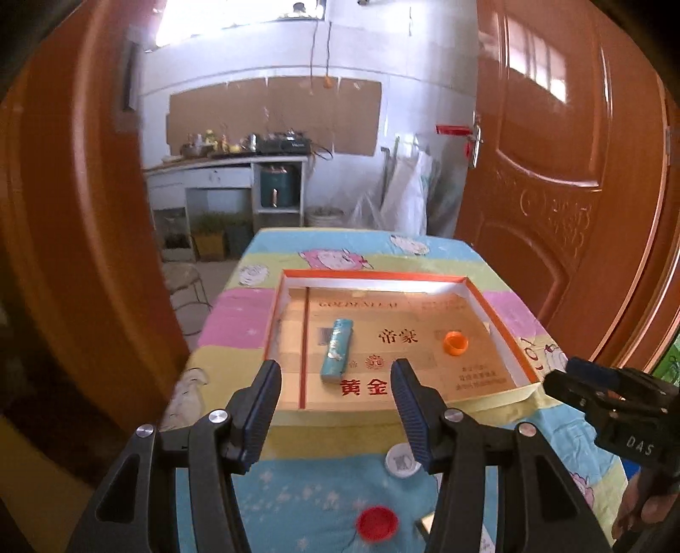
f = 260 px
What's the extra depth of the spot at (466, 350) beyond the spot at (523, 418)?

approx. 0.09 metres

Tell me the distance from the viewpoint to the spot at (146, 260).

approx. 0.19 metres

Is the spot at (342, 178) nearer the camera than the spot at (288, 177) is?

no

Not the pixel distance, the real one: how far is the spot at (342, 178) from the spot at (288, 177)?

approx. 0.54 metres

